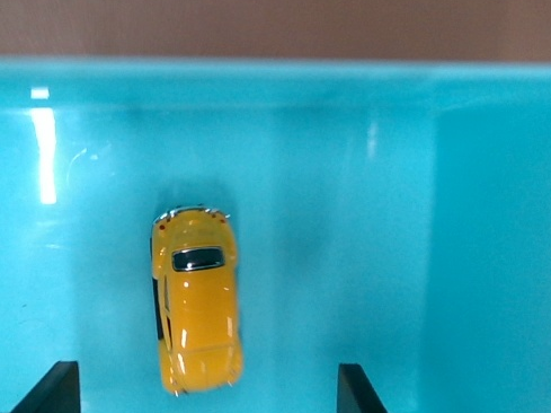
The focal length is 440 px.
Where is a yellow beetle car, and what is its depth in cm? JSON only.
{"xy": [196, 312], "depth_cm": 21.3}
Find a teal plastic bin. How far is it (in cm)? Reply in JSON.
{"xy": [482, 213], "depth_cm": 24.1}
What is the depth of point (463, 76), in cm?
17.9
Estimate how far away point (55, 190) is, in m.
0.221
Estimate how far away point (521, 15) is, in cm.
26.6
